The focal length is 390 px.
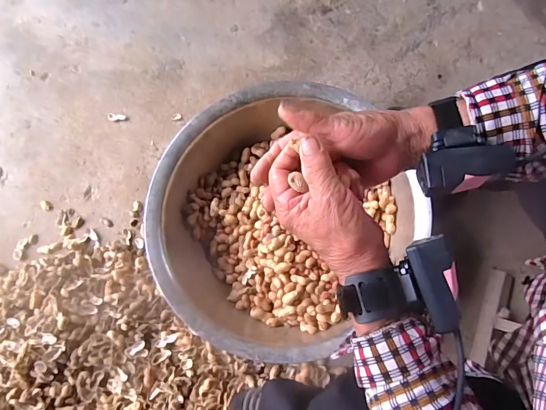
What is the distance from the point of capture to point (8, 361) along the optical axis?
68.5cm

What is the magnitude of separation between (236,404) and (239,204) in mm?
339

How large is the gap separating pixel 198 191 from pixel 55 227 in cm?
31.3

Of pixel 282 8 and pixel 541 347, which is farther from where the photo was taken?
pixel 282 8

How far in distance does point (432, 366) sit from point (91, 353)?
59.9cm

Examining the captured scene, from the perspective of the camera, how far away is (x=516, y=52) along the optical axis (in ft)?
2.499

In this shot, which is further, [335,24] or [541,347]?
[335,24]

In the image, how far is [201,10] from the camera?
0.895 meters

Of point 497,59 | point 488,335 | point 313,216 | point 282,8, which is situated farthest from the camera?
point 282,8

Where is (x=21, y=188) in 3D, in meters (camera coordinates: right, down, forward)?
(-0.513, -0.035, 0.834)

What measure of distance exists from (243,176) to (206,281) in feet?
0.665

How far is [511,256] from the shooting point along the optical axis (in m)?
0.675

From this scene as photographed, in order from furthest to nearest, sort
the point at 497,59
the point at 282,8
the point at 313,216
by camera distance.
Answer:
the point at 282,8 > the point at 497,59 > the point at 313,216

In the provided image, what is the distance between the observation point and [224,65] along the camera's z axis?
0.858m

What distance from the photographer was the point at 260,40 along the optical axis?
0.853 meters

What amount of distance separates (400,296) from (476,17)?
2.481 feet

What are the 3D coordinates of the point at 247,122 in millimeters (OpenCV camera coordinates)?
(-44, -148, 701)

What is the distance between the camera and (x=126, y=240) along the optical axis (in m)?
0.774

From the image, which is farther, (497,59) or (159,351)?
(497,59)

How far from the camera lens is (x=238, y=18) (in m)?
0.871

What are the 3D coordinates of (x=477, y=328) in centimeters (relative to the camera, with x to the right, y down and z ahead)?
(35.7, 21.4, 64.7)

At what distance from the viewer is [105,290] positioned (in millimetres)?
718

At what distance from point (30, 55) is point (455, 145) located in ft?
3.160
